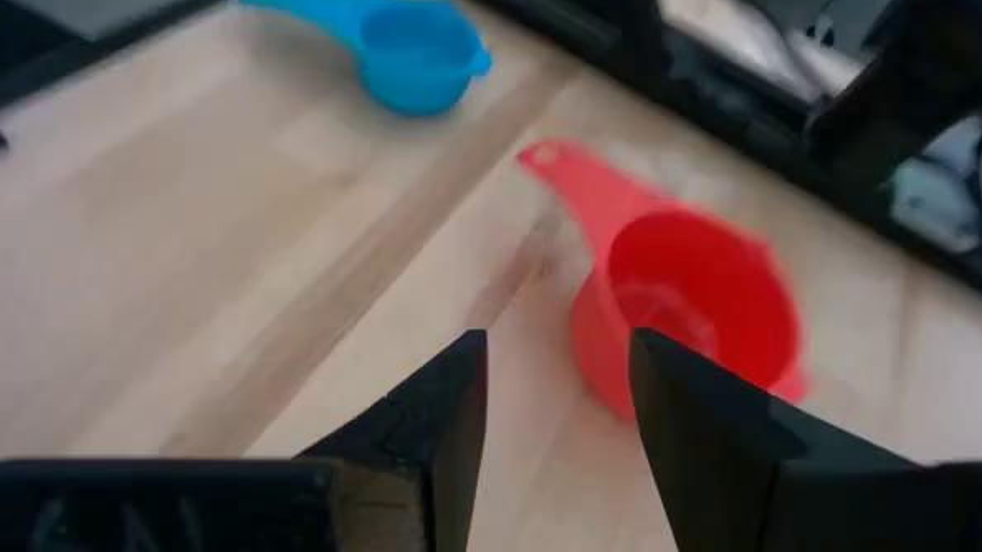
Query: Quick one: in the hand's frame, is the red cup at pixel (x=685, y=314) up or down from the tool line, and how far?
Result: down by 5.8cm
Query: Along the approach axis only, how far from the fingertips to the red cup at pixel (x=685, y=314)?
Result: 13.1cm
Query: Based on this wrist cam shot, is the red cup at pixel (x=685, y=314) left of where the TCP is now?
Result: no
